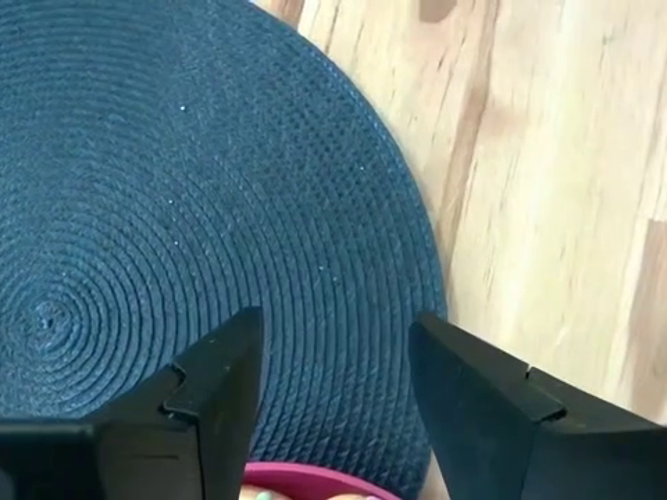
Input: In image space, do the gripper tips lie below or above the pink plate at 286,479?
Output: Above
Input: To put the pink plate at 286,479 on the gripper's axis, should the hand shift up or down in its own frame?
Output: Down
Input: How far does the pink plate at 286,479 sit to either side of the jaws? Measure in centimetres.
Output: Left by 1.6 centimetres
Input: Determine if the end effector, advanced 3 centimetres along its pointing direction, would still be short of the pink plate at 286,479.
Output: Yep
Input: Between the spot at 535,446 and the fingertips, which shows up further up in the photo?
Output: The fingertips
